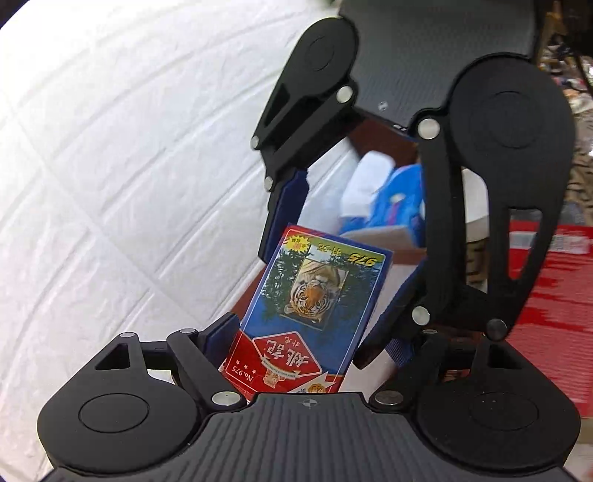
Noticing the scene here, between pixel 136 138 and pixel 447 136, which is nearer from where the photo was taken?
pixel 447 136

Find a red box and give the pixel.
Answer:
(549, 297)

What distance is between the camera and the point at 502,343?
0.078 meters

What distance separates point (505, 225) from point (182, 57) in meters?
0.323

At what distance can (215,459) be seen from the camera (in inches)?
1.42

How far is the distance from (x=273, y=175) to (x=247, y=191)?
0.518ft

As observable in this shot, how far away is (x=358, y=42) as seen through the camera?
0.090m

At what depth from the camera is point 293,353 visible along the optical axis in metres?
0.116

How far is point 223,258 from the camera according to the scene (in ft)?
0.918

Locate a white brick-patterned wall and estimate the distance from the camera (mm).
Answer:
[130, 167], 208 mm

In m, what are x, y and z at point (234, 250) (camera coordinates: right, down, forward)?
(-0.077, -0.002, 0.288)

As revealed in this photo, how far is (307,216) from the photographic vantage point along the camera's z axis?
13.84 inches

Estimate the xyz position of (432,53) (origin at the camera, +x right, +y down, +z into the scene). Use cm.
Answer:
(4.2, -6.7, 6.9)

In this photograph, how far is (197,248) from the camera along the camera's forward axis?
26.0cm

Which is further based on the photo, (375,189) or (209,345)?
(375,189)

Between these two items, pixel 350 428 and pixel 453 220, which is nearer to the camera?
pixel 350 428

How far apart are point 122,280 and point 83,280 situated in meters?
0.039

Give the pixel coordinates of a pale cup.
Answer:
[476, 208]

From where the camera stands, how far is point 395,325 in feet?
0.347

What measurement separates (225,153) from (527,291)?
0.934ft
